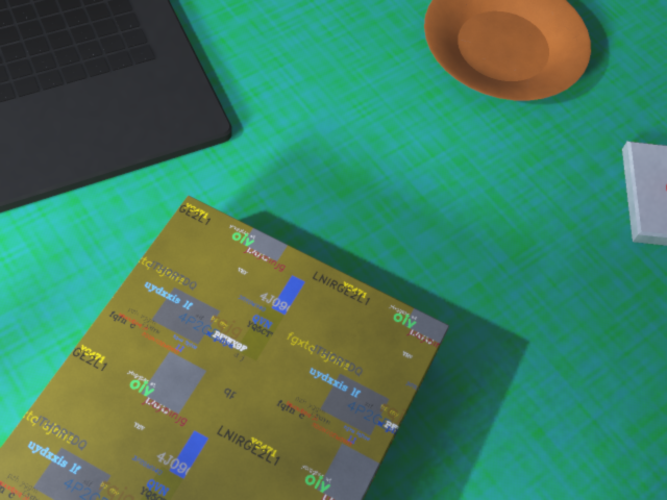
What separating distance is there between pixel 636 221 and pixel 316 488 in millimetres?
338

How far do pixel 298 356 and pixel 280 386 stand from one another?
2.3cm

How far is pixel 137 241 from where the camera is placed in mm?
661

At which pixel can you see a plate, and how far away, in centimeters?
(509, 45), 78.5 centimeters

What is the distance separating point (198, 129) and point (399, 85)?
17.6 centimetres

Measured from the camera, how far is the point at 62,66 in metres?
0.721

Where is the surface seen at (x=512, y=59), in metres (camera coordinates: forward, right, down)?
(0.777, 0.155, -0.165)

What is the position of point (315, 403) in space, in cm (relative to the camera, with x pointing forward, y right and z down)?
(55.0, -1.1, 9.4)

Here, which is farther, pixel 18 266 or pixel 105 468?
pixel 18 266

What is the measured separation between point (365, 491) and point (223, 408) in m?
0.098

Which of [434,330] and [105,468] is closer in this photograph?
[105,468]

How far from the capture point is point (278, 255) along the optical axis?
0.599 metres

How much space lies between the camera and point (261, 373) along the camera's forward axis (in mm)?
557

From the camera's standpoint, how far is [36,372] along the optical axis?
60.5cm

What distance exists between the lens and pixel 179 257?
592 mm

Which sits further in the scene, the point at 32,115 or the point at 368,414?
the point at 32,115

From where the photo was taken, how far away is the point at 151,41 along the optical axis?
0.742m

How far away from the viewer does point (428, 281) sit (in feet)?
2.184
